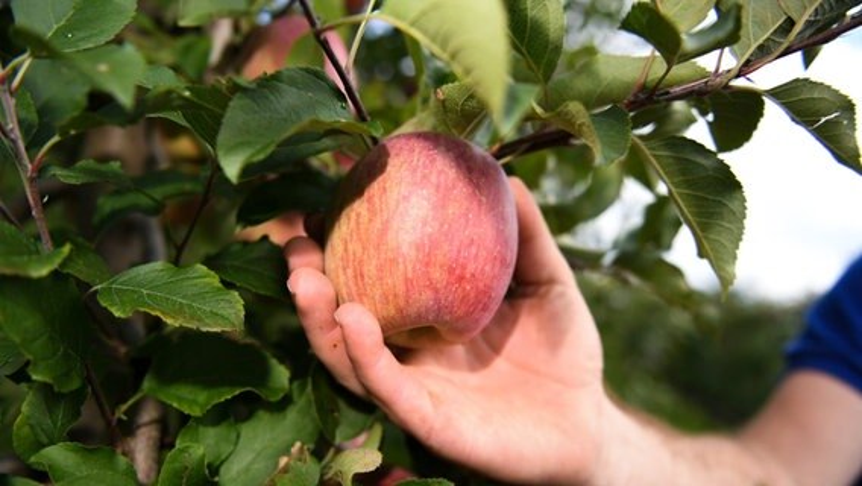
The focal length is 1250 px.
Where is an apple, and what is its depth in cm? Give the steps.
Pixel: (424, 239)
Edge pixels: (422, 132), (425, 345)
Apparent size = √((425 − 422)² + (345 − 132)²) = 213 px
True size ≈ 8.4 cm
Depth = focal length × true size / apparent size = 1250 × 8.4 / 213 = 49.3 cm
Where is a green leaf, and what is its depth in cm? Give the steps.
Pixel: (613, 79)
Edge pixels: (548, 88), (706, 70)
Apparent size = √((706 − 548)² + (88 − 70)²) = 159 px
True size ≈ 6.4 cm
Depth = focal length × true size / apparent size = 1250 × 6.4 / 159 = 50.3 cm
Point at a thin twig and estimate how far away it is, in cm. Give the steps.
Pixel: (196, 214)
Edge pixels: (175, 265), (214, 163)
Apparent size = √((214 − 175)² + (265 − 163)²) = 109 px
True size ≈ 4.6 cm
Depth = focal length × true size / apparent size = 1250 × 4.6 / 109 = 52.8 cm
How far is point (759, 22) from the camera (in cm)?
47.8
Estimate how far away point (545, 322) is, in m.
0.618
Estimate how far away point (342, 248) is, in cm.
50.3
